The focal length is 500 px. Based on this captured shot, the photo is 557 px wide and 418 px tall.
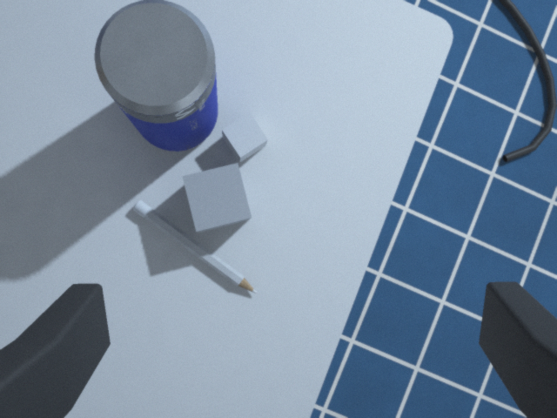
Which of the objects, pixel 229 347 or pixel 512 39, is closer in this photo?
pixel 229 347

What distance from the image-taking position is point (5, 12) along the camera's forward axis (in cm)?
38.8

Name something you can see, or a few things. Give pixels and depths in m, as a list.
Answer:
- can (160, 72): 0.275 m
- block (217, 198): 0.356 m

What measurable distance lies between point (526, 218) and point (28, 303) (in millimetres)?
404

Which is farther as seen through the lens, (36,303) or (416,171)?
(416,171)

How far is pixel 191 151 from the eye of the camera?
1.300 feet

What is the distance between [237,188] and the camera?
0.358 m

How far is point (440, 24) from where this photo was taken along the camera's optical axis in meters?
0.425

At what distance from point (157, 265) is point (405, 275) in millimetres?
198

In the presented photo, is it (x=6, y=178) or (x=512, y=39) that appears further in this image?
(x=512, y=39)

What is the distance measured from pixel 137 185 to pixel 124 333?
0.113 m

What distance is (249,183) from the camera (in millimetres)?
399

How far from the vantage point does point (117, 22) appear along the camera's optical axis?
0.901 feet

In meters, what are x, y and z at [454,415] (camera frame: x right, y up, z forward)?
(0.143, -0.167, 0.406)

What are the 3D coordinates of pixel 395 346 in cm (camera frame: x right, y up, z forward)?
(9.4, -11.1, 40.4)

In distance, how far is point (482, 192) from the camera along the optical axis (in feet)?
1.379

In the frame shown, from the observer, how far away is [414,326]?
40.7 cm

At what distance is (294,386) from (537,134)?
0.293m
